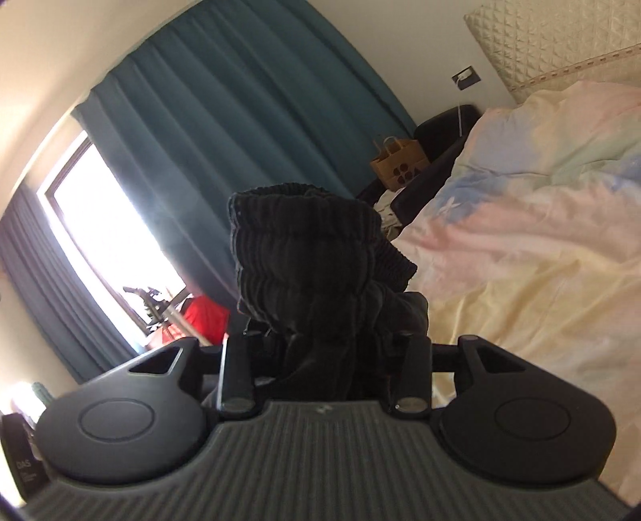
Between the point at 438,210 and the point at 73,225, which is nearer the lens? point at 438,210
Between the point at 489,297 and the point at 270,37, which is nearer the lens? point at 489,297
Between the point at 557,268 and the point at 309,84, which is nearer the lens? point at 557,268
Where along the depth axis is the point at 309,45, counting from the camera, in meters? 1.72
